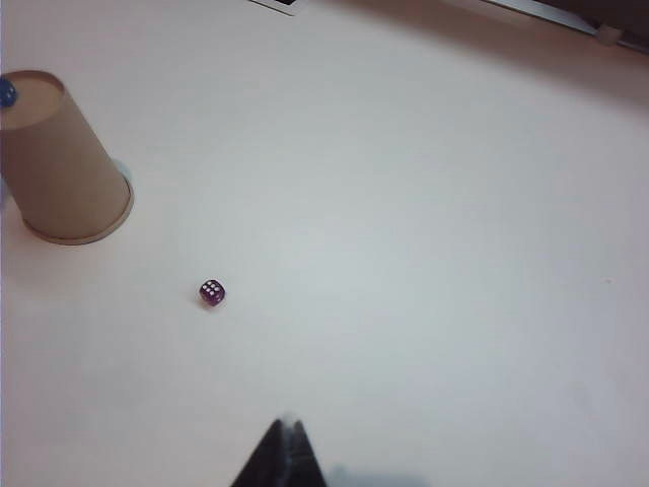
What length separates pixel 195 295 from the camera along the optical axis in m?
0.305

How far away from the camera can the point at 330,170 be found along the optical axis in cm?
37.5

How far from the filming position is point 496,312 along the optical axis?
1.021ft

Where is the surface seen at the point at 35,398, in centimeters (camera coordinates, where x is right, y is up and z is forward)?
(-16.7, -8.9, 26.2)

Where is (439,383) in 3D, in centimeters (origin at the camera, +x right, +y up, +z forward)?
(6.7, -8.6, 28.2)

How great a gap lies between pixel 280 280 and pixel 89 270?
12.7 centimetres

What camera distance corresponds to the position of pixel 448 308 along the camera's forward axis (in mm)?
311

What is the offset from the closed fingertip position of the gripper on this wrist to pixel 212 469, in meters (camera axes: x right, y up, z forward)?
(-0.054, -0.084, 0.152)

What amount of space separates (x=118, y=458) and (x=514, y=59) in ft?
1.597

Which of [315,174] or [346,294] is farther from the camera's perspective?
[315,174]

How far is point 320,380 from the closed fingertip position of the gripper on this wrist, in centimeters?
18.8

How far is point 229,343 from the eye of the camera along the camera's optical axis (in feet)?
0.944

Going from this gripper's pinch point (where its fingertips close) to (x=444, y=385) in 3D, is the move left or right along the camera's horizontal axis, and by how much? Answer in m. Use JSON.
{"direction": "right", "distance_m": 0.078}

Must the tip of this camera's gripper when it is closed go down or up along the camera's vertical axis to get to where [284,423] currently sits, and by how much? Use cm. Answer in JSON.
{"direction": "down", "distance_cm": 6.6}

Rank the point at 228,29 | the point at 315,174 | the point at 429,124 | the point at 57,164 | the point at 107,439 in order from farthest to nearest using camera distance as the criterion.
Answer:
the point at 228,29 → the point at 429,124 → the point at 315,174 → the point at 57,164 → the point at 107,439

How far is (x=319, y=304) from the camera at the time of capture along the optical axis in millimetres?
307

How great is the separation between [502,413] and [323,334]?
116 millimetres

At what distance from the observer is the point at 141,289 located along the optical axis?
0.305 m

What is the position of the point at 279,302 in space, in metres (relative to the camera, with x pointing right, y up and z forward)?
(-0.034, -0.040, 0.306)

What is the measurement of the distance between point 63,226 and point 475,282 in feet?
0.932

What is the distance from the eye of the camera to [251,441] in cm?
25.6

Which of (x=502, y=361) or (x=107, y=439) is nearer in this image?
(x=107, y=439)

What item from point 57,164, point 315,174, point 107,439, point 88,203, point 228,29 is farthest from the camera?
point 228,29

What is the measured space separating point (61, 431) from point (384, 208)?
9.92 inches

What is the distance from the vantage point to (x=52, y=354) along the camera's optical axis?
277 millimetres

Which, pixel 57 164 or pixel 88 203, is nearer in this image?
pixel 57 164

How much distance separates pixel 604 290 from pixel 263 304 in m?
0.239
